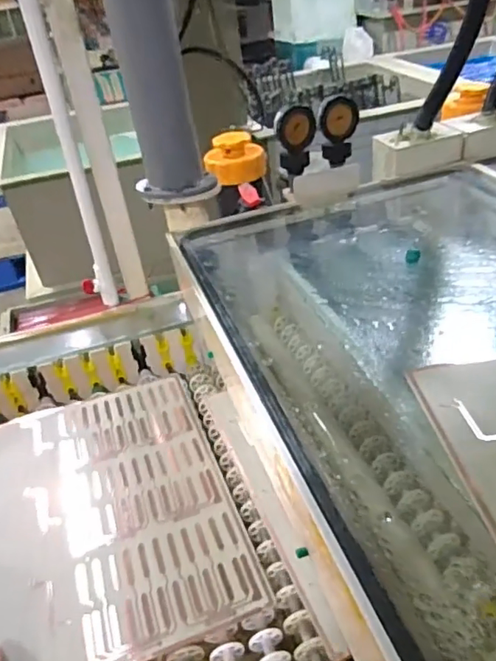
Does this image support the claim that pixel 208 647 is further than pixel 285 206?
No

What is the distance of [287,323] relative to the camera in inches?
38.90

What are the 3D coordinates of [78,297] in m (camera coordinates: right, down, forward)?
(-0.708, -0.123, 2.335)

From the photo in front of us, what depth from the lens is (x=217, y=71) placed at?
2.113 metres

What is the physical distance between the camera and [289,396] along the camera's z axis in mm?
799

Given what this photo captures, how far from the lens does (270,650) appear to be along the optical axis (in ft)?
1.777

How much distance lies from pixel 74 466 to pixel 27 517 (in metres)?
0.100

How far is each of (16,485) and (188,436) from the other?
10.26 inches

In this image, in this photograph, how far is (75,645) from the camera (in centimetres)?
56.5

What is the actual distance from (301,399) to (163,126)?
59.6 centimetres

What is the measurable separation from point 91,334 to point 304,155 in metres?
0.542

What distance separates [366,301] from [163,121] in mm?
542

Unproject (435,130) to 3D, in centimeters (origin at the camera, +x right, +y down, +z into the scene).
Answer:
(39.0, -40.4, 114.8)

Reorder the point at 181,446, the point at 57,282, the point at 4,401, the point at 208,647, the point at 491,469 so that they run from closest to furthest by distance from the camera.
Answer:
the point at 491,469, the point at 208,647, the point at 181,446, the point at 4,401, the point at 57,282

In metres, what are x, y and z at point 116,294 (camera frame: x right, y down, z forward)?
(-0.261, -0.065, 1.103)

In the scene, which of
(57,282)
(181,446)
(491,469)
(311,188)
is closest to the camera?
(491,469)

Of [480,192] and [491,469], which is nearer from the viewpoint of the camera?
[491,469]

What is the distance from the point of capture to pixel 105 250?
1.060 m

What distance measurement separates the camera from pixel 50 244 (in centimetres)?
231.9

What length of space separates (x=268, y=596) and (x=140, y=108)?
2.876ft

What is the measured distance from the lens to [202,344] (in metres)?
1.017

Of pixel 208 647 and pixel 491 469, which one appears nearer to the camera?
pixel 491 469

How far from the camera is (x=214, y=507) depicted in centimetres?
69.7
